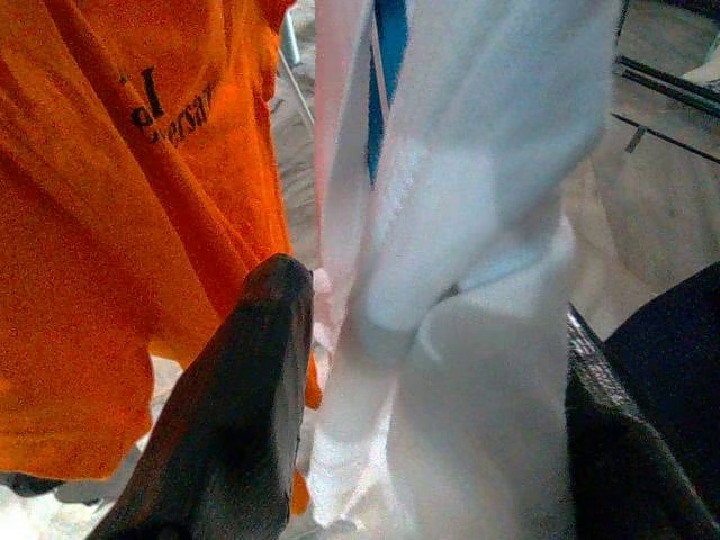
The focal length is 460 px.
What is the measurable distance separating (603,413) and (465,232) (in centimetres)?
2.9

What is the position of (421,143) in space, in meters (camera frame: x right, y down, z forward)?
(0.008, -0.016, 0.060)

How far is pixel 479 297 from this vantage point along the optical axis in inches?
2.42

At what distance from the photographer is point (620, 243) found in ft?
3.018

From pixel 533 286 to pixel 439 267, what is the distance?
1.3cm

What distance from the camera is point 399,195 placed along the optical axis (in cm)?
6.4

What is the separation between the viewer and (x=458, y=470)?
6.7 centimetres

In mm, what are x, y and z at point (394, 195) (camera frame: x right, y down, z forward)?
(5, -10, 65)

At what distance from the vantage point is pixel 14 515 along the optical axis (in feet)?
2.555

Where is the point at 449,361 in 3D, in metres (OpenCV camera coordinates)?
(0.013, 0.014, 0.065)

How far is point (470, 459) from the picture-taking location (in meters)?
0.066

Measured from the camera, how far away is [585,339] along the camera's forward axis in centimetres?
6.9

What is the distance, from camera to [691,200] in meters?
0.955

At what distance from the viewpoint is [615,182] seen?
1.001 metres

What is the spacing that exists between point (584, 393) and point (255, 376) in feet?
0.143

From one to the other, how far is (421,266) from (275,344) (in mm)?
24
